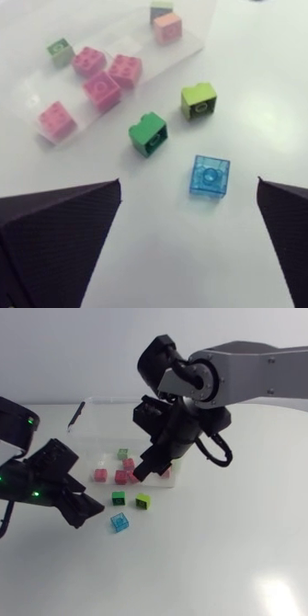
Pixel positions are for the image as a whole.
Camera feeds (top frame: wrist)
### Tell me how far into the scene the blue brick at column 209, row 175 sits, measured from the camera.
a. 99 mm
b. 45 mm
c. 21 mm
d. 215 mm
d. 215 mm

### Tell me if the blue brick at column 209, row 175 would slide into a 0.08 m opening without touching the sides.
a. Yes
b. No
a. Yes

